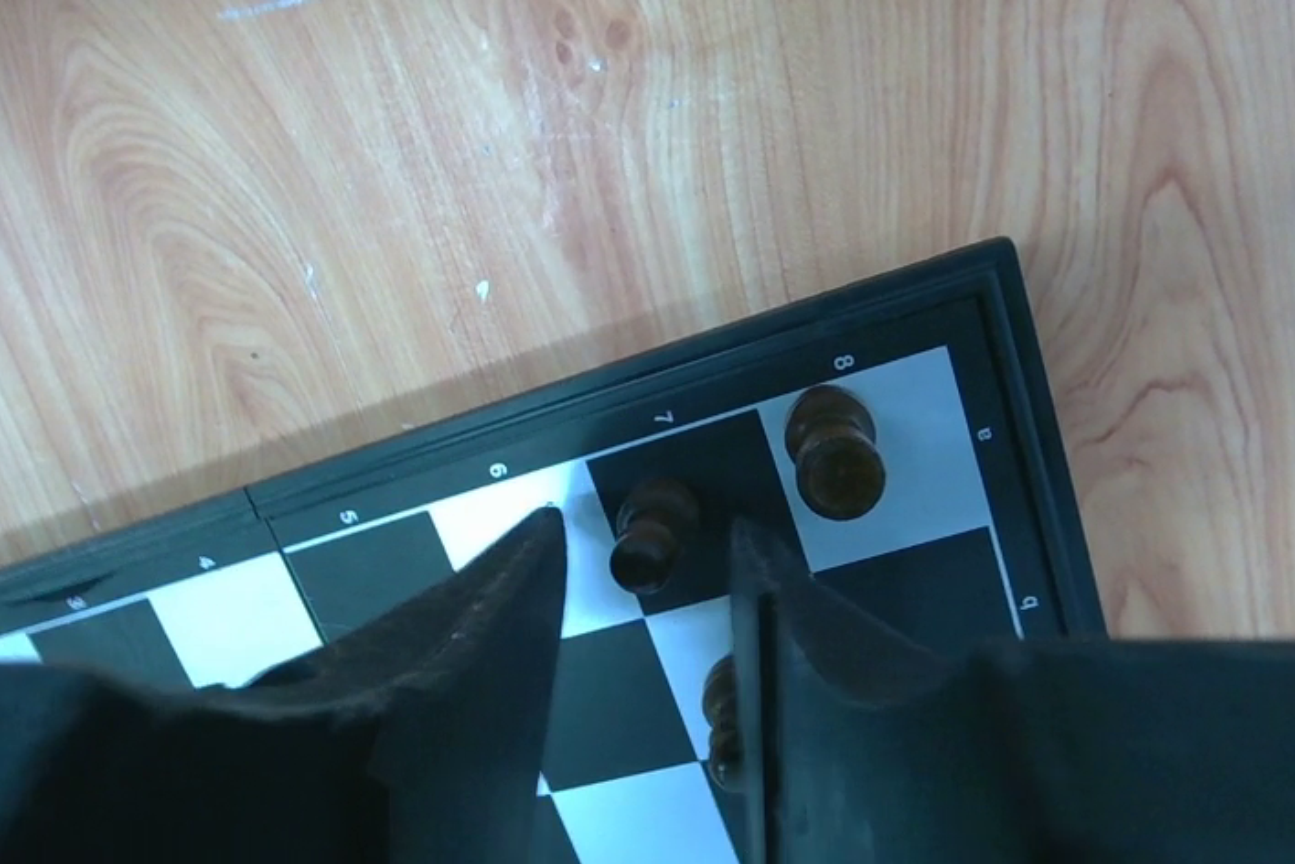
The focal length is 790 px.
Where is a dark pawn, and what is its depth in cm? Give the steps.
Position in the image: (831, 431)
Endpoints: (795, 462), (874, 444)
Span in pixels = √((874 - 795)² + (462 - 444)²) = 81 px
Real span ≈ 1.2 cm
Depth = focal length × real span / span in pixels = 790 × 1.2 / 81 = 11.7 cm
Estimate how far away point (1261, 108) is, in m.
0.144
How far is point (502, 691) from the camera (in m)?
0.098
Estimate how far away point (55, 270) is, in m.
0.181
